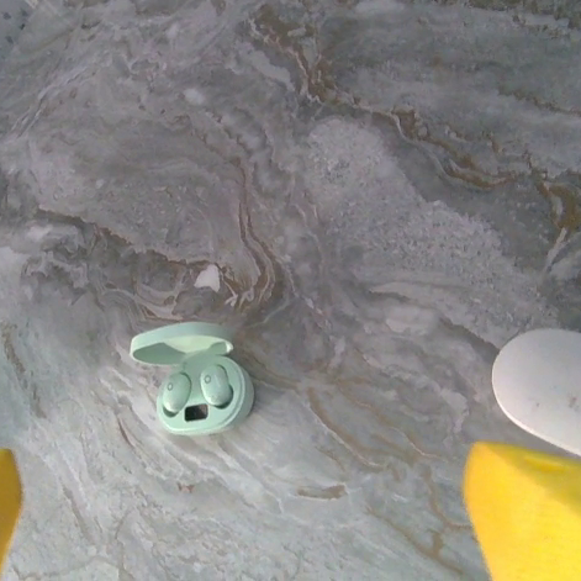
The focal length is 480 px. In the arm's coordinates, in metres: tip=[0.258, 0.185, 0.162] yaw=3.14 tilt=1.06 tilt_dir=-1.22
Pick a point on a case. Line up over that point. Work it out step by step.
Case: pixel (197, 385)
Spot straight below the gripper: (427, 514)
Gap right in the image: about -0.105 m
Gap up in the image: about 0.070 m
Image right, in the arm's axes = (cos(yaw), sin(yaw)) = (cos(3.14), sin(3.14)) = (-1.000, 0.002)
Image up, in the arm's axes = (-sin(yaw), cos(yaw)) = (-0.002, -1.000)
Move = gap right * image right + gap up * image up = -0.105 * (-1.000, 0.002) + 0.070 * (-0.002, -1.000) = (0.105, -0.070) m
Goal = tip + move = (0.258, 0.185) + (0.105, -0.070) = (0.363, 0.115) m
Distance to move = sqrt(0.105^2 + (-0.070)^2) = 0.126 m
Lined up before the move (within 0.02 m)? 0.126 >= 0.02, so no
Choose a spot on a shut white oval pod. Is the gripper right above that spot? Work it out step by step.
Shut white oval pod: pixel (568, 392)
Spot straight below the gripper: (427, 514)
Gap right in the image: about 0.062 m
Gap up in the image: about 0.034 m
Image right, in the arm's axes = (cos(yaw), sin(yaw)) = (cos(3.14), sin(3.14)) = (-1.000, 0.002)
Image up, in the arm's axes = (-sin(yaw), cos(yaw)) = (-0.002, -1.000)
Move = gap right * image right + gap up * image up = 0.062 * (-1.000, 0.002) + 0.034 * (-0.002, -1.000) = (-0.062, -0.034) m
Goal = tip + move = (0.258, 0.185) + (-0.062, -0.034) = (0.196, 0.151) m
Distance to move = sqrt((-0.062)^2 + (-0.034)^2) = 0.071 m
Lined up (within 0.02 m)? 0.071 >= 0.02, so no
